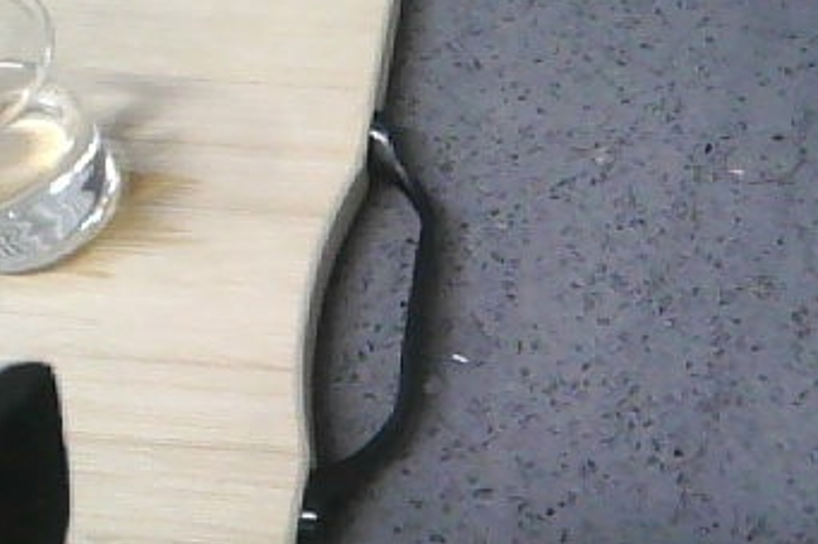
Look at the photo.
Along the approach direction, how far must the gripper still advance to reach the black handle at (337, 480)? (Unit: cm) 12 centimetres.
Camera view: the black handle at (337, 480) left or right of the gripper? The black handle at (337, 480)? left.
